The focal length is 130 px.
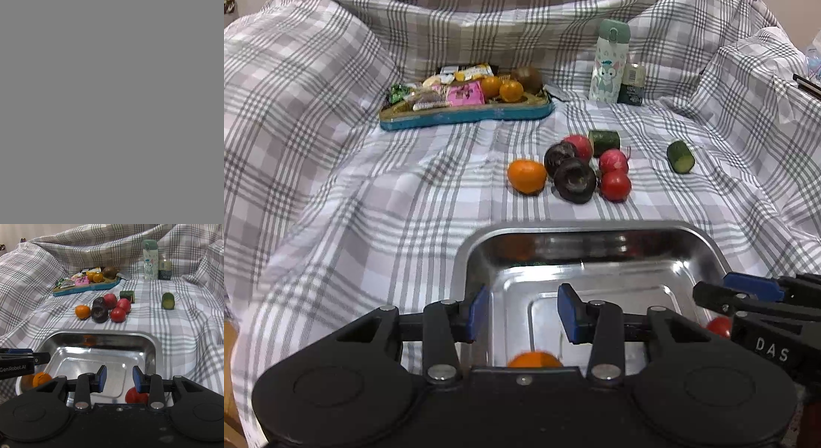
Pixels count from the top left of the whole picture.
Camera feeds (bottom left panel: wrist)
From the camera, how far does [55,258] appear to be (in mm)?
572

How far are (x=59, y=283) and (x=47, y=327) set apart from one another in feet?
0.981

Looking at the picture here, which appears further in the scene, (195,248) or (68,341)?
(195,248)

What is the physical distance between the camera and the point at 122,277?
1.603 ft

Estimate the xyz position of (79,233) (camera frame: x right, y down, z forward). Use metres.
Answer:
(-0.166, -0.494, 0.460)

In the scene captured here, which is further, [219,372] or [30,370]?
[30,370]

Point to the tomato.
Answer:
(135, 394)

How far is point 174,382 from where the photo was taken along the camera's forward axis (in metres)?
0.079

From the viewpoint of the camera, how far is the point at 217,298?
30.2 centimetres

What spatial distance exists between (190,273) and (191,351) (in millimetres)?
434

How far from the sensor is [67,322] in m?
0.329

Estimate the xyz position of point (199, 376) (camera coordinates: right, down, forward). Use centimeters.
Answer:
(10.8, 5.1, 12.7)

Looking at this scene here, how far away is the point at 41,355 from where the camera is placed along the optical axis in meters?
0.157

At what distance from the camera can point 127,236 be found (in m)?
0.460

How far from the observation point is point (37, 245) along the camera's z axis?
522 mm

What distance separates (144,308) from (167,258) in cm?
35.1

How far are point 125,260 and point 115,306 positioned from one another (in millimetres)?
356
